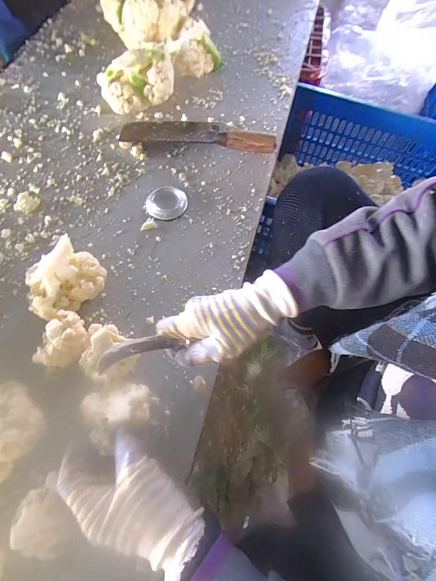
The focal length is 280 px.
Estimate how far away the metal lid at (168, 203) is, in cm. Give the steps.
Edge pixels: (144, 204), (188, 204)
True size ≈ 6.8 cm
Size in the image = 188 - 144 = 44 px
Distance from the camera = focal length · true size / size in the image = 280 · 6.8 / 44 = 43.3 cm
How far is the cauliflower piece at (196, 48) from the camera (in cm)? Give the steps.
Edge pixels: (187, 19), (211, 72)
True size ≈ 11.5 cm
Size in the image = √((211 - 187)² + (72 - 19)²) = 58 px
Distance from the camera = focal length · true size / size in the image = 280 · 11.5 / 58 = 55.5 cm
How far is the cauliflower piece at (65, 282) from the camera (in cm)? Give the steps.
Edge pixels: (91, 254), (33, 312)
True size ≈ 10.1 cm
Size in the image = √((91 - 33)² + (312 - 254)²) = 82 px
Distance from the camera = focal length · true size / size in the image = 280 · 10.1 / 82 = 34.5 cm
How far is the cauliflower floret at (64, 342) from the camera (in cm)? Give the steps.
Edge pixels: (74, 312), (51, 367)
True size ≈ 7.0 cm
Size in the image = √((74 - 51)² + (367 - 312)²) = 60 px
Distance from the camera = focal length · true size / size in the image = 280 · 7.0 / 60 = 32.7 cm
